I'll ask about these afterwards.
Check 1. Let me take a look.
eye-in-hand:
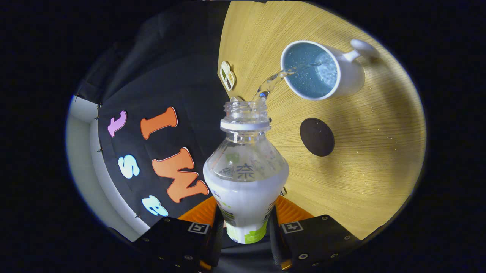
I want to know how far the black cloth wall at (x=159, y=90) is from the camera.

I'd say 65.5 centimetres.

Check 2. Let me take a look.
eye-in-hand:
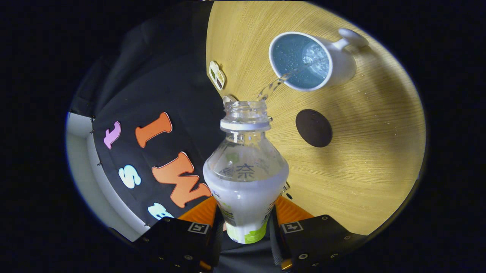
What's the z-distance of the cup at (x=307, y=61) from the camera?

16.6 centimetres from the camera.

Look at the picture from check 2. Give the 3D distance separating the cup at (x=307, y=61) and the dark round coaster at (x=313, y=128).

Somewhere around 18.9 centimetres.

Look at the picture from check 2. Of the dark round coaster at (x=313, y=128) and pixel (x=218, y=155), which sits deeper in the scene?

Looks like the dark round coaster at (x=313, y=128).

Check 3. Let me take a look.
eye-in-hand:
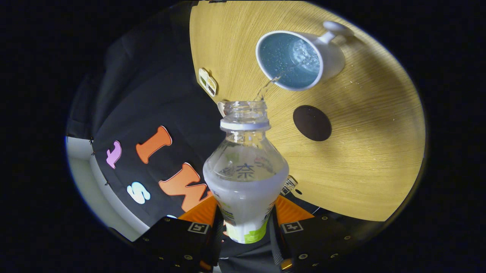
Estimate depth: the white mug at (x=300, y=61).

Depth: 16.6 centimetres.

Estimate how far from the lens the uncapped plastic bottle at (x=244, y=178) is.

Its depth is about 7.5 centimetres.

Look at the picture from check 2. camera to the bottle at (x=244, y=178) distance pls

That's 7.5 centimetres.

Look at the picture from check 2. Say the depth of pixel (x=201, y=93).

It's roughly 70.8 centimetres from the lens.

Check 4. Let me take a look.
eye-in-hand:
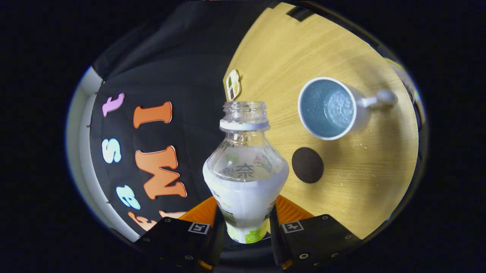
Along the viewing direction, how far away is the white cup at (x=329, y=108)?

It's 20.3 centimetres away.

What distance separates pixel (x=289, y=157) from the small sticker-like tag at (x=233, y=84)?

Best guess: 47.9 centimetres.

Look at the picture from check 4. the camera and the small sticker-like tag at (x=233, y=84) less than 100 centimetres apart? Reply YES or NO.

YES

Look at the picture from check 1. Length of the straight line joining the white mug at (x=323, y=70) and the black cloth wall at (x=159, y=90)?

Straight line: 94.2 centimetres.

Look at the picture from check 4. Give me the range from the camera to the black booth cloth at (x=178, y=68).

That's 65.5 centimetres.

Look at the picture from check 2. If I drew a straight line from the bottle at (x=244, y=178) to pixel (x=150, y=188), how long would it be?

Just about 90.0 centimetres.

